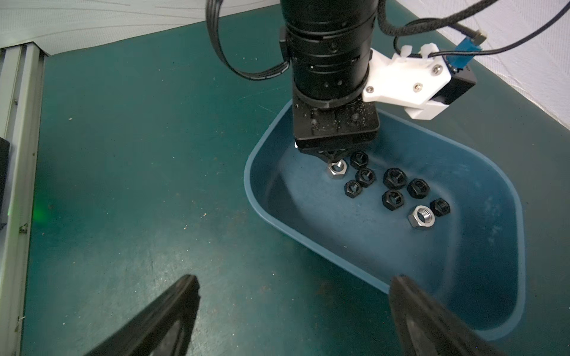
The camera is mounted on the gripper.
Operator: Does the nuts measure less than 7 cm from side to side?
Robot: yes
Operator: I need the actual distance from the nuts at (393, 179) to the box at (278, 197), not the on-screen one. Report lengths in cm.
Robot: It's about 15.4 cm.
